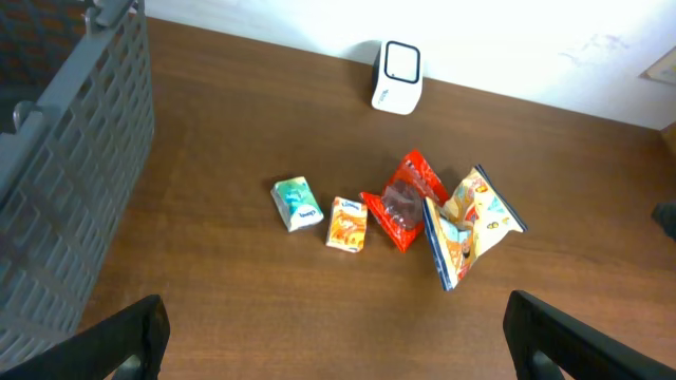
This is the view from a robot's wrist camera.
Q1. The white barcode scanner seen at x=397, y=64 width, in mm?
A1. ~95 millimeters

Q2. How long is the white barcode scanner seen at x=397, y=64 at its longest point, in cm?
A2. ~13.6 centimeters

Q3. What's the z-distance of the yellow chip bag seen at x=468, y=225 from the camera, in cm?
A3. ~50.3 centimeters

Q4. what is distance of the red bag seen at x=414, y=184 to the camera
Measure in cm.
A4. ~56.9 centimeters

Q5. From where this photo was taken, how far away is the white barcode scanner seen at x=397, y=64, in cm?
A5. ~65.8 centimeters

